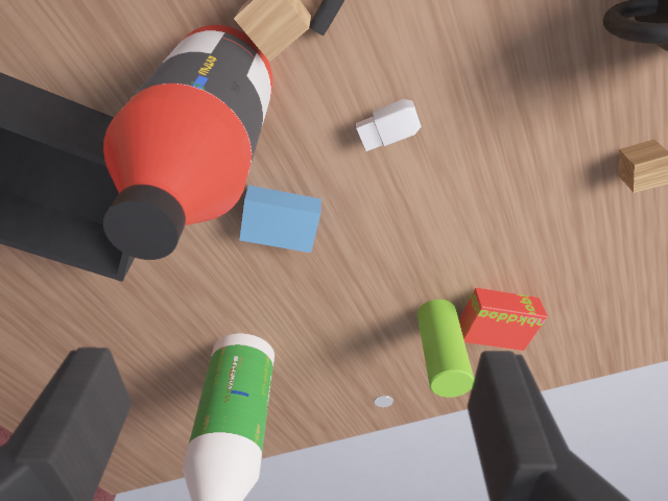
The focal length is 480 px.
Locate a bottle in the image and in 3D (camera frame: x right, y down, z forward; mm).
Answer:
[186,140], at (-66, -49, 216)

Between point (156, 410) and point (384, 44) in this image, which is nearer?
point (384, 44)

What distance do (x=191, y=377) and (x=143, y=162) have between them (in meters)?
0.401

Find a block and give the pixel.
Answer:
(272, 23)

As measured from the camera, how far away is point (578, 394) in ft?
5.930

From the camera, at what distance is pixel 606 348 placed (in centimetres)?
51.9

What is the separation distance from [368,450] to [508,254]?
183.8 centimetres

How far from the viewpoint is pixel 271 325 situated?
1.641ft

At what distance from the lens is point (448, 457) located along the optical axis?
2.102 m

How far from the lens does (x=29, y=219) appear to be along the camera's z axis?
1.273 ft

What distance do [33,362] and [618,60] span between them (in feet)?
2.050

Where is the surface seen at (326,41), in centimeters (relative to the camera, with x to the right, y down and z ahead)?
(-0.5, -14.1, 32.5)

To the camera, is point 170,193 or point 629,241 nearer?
point 170,193

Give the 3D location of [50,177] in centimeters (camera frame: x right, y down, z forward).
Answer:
(-22.8, -5.8, 38.9)

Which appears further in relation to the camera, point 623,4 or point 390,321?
point 390,321

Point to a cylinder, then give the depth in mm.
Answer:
(444, 349), 426 mm

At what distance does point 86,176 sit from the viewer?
388 mm

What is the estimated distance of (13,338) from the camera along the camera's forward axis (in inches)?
20.32

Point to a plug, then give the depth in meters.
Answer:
(325, 16), 0.305 meters

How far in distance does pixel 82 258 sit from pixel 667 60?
451mm

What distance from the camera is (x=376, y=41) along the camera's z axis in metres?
0.325

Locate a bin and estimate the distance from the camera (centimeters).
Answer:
(55,182), 39.2 centimeters
